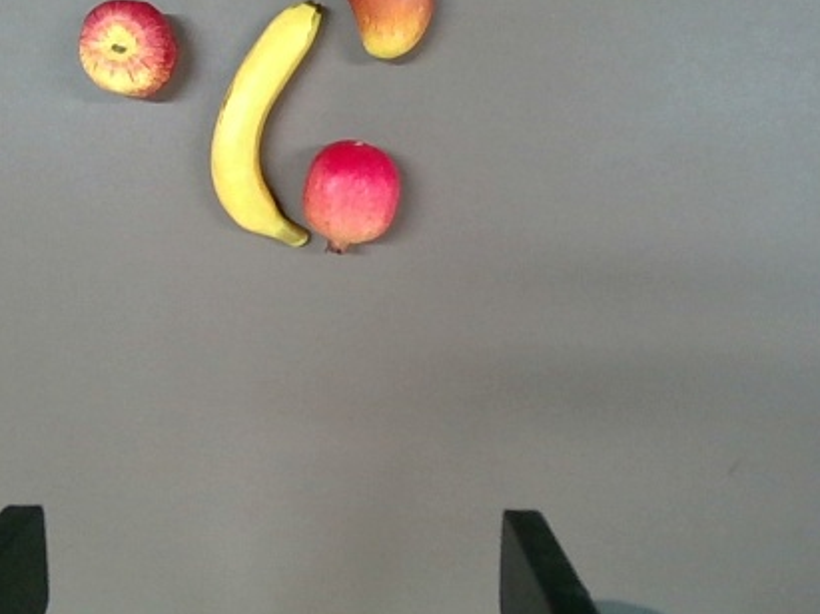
The apple at <126, 34> width? Tell me briefly. I'd say 7.0 cm.
Along the viewing direction, how far away is the banana? Tell me briefly. Roughly 58.8 cm from the viewpoint.
If I drew a straight line from the apple at <126, 34> to the banana at <272, 60>, how long would it be? Tell me briefly. Just about 10.9 cm.
